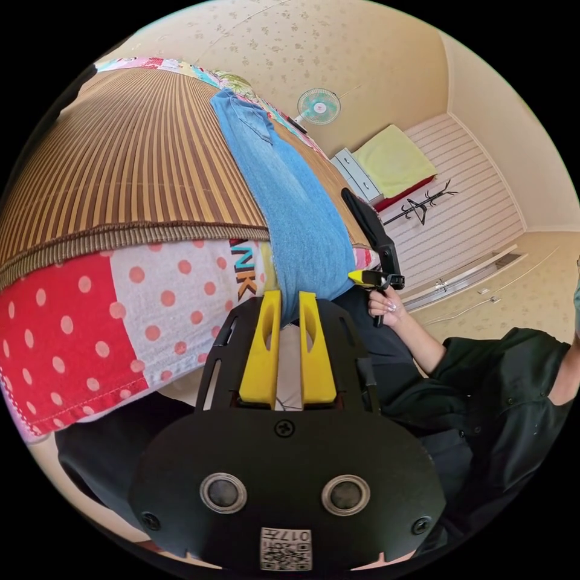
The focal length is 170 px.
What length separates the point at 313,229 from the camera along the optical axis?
26.7cm

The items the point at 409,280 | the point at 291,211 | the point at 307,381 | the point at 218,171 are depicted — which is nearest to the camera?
the point at 307,381

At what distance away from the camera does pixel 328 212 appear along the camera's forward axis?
404 mm

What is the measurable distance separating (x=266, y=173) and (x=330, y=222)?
187 millimetres

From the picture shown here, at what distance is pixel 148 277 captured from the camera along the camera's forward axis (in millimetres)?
89

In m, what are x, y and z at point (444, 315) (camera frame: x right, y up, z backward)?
(1.452, -0.179, -1.239)

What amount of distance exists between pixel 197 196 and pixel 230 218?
39mm

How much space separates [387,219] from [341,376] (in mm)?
2822

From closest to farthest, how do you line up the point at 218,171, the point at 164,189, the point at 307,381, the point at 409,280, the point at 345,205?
1. the point at 307,381
2. the point at 164,189
3. the point at 218,171
4. the point at 345,205
5. the point at 409,280

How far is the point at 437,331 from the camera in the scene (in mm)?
1143

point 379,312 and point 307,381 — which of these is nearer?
point 307,381

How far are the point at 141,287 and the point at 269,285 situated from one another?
0.126m

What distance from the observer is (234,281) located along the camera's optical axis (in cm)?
14.9

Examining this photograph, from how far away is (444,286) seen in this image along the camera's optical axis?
5.069 feet

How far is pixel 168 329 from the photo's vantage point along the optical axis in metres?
0.099

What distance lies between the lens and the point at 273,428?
46 millimetres

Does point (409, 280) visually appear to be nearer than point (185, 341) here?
No

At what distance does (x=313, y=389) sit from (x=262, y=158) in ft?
1.222

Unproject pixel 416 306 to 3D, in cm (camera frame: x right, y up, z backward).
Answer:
(150.9, -11.8, -176.4)

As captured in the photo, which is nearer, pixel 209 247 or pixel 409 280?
pixel 209 247

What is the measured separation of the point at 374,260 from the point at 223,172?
2.347 feet

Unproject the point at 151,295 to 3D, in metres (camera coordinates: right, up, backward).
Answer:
(-0.093, 0.001, -0.090)

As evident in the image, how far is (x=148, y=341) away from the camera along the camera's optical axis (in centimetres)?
8.7
